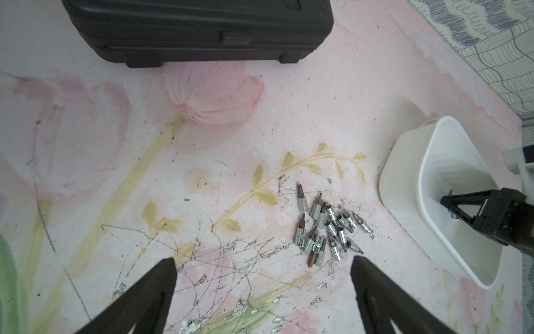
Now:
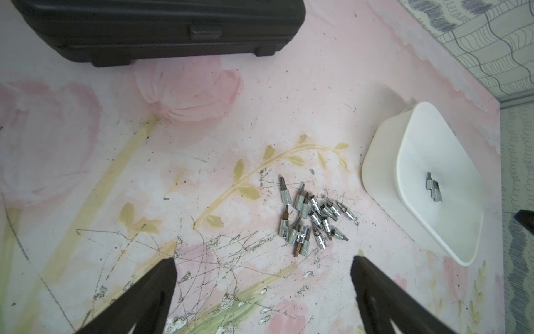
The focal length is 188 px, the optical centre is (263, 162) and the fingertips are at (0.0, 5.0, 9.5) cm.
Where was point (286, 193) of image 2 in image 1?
[303, 201]
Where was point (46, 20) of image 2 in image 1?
[90, 21]
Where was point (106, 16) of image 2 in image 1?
[147, 20]
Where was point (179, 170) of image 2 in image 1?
[201, 172]
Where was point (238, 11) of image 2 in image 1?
[270, 19]
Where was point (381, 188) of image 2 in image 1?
[399, 201]
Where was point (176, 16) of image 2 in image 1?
[210, 21]
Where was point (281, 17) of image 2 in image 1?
[310, 27]
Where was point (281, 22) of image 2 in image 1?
[309, 31]
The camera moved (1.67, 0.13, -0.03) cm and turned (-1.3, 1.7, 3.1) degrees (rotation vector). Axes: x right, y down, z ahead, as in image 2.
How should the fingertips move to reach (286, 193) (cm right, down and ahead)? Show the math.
In image 1: (303, 201)
Lens distortion: small
With the camera's turn undone = (303, 201) rotated by (1.3, -1.7, -3.1) degrees = (299, 194)
Parallax in x = 299 - 286 = 13 px
Pixels from centre = 299 - 263 = 36 px
Depth = (focal length * move right - pixels from centre * move ahead) / parallax = (188 * 1.67 - 36 * (-0.03)) / 13 = (313.96 - (-1.08)) / 13 = 315.04 / 13 = 24.2 cm
Right of the camera ~ 2.9 cm
Down from the camera ~ 3.7 cm
Offset = (right, down, depth) - fingertips = (2.9, 3.7, 24.2) - (0.0, 5.0, 9.5) = (2.9, -1.3, 14.7) cm
Would closing now pinch that exact spot? no
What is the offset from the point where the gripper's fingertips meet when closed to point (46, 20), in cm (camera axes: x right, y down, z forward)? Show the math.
In image 1: (90, 21)
Lens distortion: small, but non-square pixels can throw off triangulation
Estimated depth ~ 11.8 cm
Right of the camera ~ -13.8 cm
Down from the camera ~ -8.4 cm
Offset = (right, down, depth) - fingertips = (-13.8, -8.4, 11.8) - (0.0, 5.0, 9.5) = (-13.8, -13.4, 2.3) cm
Would closing now pinch that exact spot? no
